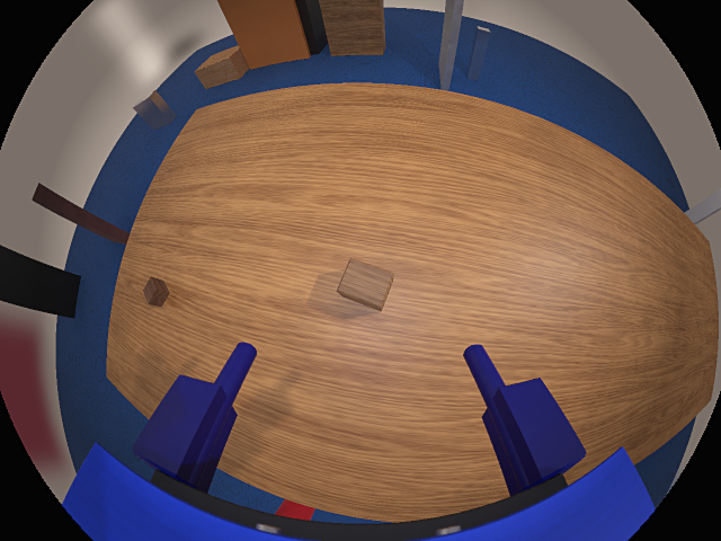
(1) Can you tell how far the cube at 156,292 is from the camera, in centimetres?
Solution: 22.4 cm.
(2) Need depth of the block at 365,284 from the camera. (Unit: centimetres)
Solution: Looks like 19.1 cm.
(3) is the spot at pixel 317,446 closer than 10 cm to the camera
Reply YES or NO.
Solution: NO
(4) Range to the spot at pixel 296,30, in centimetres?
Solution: Maybe 125.8 cm.
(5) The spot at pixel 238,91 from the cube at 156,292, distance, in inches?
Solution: My estimate is 91.3 in.
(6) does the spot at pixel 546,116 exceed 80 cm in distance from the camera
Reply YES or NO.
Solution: YES
